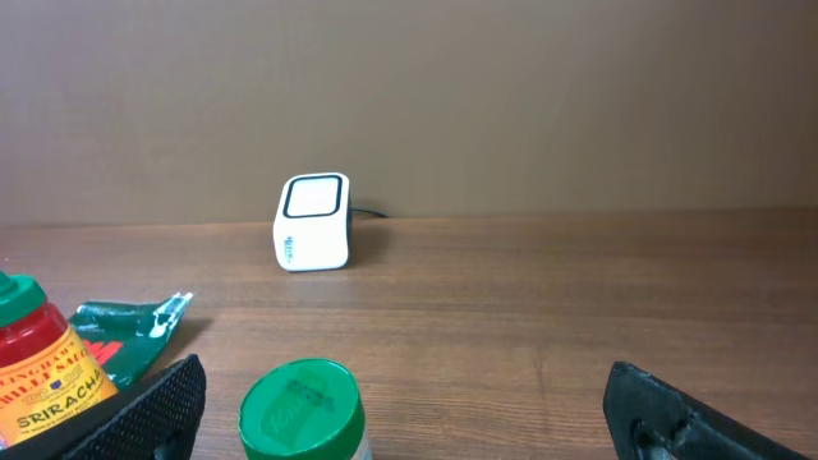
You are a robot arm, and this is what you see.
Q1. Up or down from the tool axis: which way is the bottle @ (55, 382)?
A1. Down

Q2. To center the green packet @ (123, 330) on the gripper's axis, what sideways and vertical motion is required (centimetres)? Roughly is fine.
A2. Left: 28 cm / down: 18 cm

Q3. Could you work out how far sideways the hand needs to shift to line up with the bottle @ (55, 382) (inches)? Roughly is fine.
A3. Left: 8 in

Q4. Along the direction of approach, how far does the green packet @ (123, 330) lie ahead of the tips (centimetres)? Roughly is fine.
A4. About 25 cm

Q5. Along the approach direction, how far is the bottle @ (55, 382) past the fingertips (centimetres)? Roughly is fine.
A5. About 10 cm

